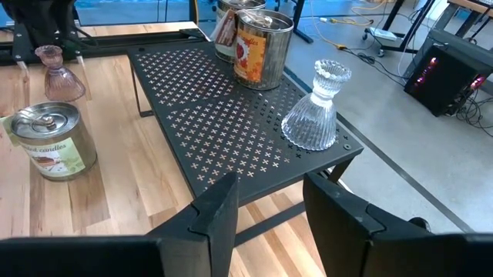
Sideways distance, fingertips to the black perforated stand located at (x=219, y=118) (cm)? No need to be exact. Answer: Left: 5 cm
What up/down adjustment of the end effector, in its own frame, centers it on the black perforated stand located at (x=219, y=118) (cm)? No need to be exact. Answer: Down: 3 cm
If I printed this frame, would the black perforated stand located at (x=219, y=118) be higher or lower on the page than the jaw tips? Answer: Higher
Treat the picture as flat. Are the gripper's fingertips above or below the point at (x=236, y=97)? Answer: Below
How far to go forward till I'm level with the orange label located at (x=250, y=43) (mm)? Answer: Approximately 250 mm
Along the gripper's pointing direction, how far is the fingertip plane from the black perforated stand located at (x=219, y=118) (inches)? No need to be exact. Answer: Approximately 8 in
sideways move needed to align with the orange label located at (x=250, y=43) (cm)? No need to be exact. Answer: Left: 1 cm
